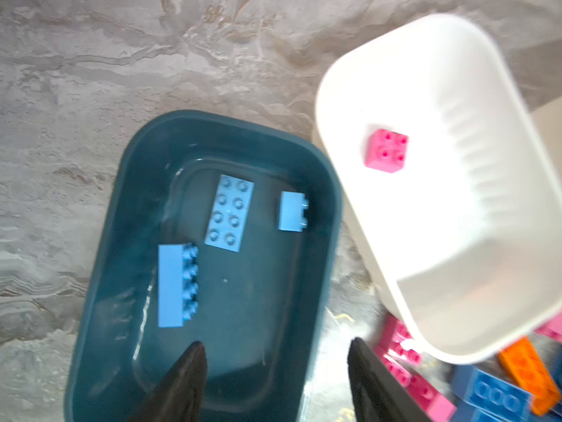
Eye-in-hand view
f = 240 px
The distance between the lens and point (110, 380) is 185 millimeters.
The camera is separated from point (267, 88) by 246 millimeters.
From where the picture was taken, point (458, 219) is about 256 millimeters away.
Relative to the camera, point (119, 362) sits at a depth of 197 millimeters.
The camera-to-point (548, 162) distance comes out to 198 millimeters.
